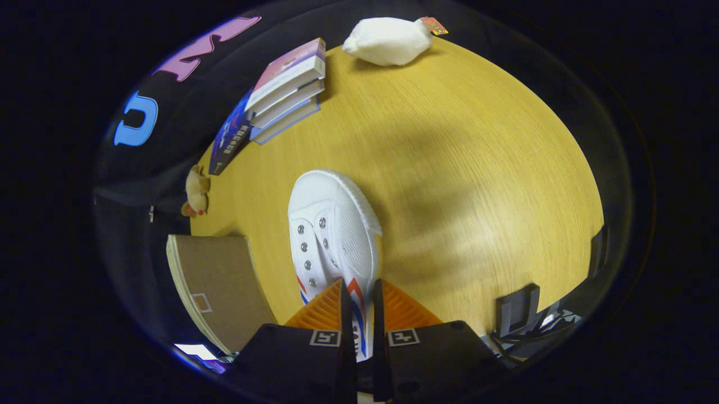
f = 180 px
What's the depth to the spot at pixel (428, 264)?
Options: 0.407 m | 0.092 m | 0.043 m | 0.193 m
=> 0.193 m
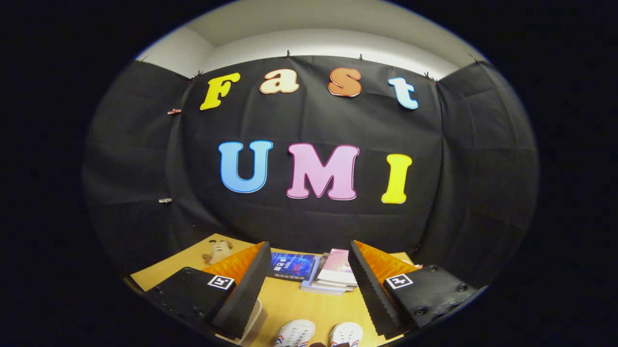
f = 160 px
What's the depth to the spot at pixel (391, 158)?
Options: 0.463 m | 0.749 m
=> 0.749 m
